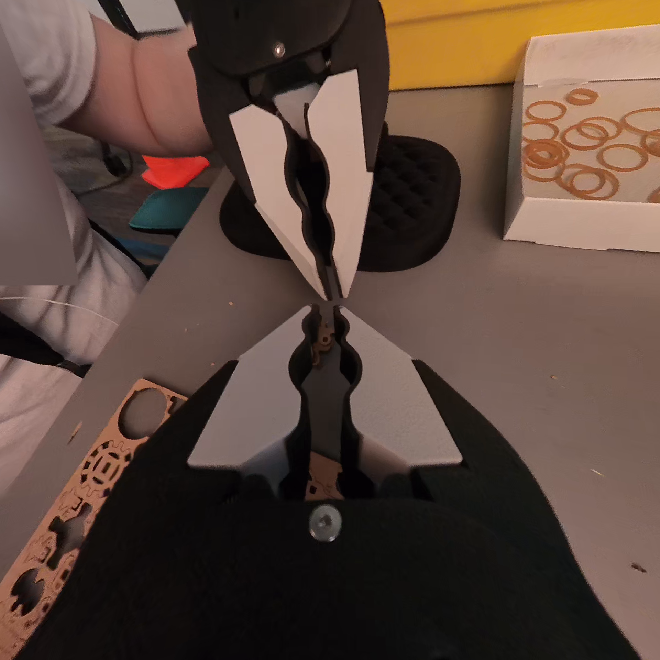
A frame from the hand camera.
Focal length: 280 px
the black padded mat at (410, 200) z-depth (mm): 192
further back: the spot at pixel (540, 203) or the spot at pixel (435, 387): spot at pixel (540, 203)
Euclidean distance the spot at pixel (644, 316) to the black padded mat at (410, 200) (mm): 147
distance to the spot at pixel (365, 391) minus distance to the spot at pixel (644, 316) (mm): -67
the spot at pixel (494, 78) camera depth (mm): 255
